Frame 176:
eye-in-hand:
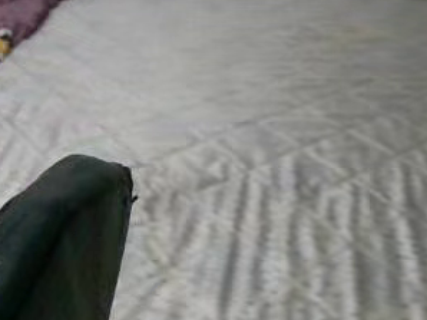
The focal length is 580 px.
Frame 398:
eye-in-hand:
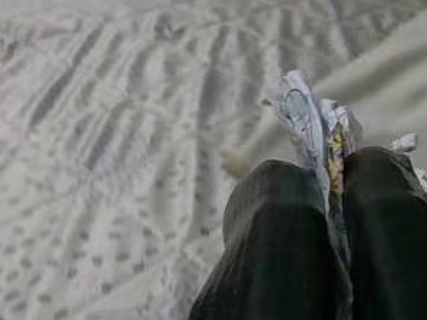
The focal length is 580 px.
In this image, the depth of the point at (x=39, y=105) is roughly 543 mm.
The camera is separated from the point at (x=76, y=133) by 491 mm.
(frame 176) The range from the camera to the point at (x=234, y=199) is 733 mm.
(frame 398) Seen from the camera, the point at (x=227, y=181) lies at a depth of 419 mm.
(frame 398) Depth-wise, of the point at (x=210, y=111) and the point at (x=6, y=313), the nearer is the point at (x=6, y=313).
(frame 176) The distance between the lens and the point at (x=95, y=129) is 876 mm.
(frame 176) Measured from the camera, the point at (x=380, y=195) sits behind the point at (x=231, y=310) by 144 mm.
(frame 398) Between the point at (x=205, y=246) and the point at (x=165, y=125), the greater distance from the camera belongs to the point at (x=165, y=125).
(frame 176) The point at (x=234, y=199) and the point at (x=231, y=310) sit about 176 mm from each other.
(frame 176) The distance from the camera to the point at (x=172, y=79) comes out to 1003 mm.
